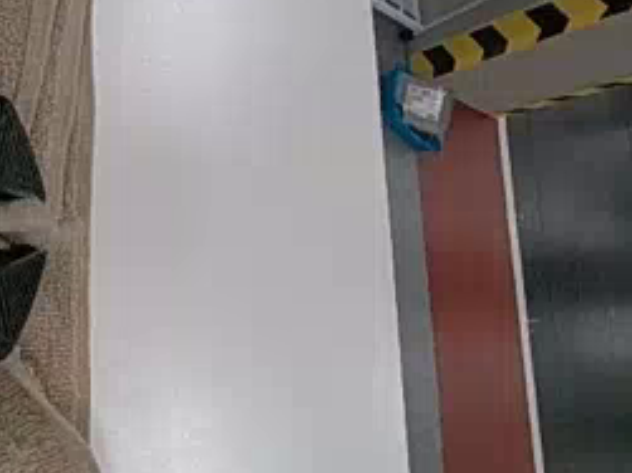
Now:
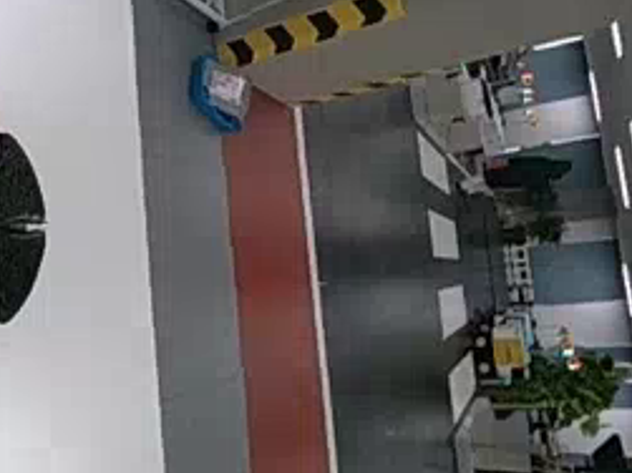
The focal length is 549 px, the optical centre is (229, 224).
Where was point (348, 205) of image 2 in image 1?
[563, 225]
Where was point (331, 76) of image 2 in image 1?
[550, 80]
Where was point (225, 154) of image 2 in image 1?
[421, 177]
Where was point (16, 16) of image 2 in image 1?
[237, 95]
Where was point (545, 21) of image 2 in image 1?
out of view
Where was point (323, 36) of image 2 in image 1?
[548, 33]
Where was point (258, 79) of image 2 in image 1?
[460, 90]
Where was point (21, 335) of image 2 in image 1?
out of view
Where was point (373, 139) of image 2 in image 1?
[592, 145]
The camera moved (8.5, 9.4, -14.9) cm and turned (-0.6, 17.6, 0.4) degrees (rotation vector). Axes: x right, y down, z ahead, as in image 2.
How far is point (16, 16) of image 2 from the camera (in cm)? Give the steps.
Same point in image 1: (237, 95)
Lens distortion: small
Corrected for the turn = (237, 95) rotated by (0.6, -17.6, -0.4) degrees = (62, 84)
Shift in y = 84 - 16 = 68 px
Pixels from centre = 84 - 224 = -140 px
Depth = (focal length * move down - pixels from centre * move ahead) / shift = (549 * 9.4 - (-140) * (-14.9)) / 68 = (5160.6 - 2086) / 68 = 3074.6 / 68 = 45.2 cm
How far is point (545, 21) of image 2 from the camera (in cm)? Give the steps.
Same point in image 1: out of view, so can't triangulate
Estimated depth: about 222.2 cm
